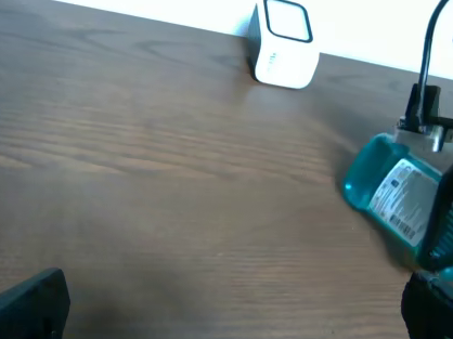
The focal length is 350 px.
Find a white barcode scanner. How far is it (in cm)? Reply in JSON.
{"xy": [285, 54], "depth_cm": 47.4}
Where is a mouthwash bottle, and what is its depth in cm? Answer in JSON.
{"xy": [390, 181], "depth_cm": 31.6}
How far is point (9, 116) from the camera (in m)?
0.316
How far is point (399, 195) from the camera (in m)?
0.309
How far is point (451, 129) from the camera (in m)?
0.291
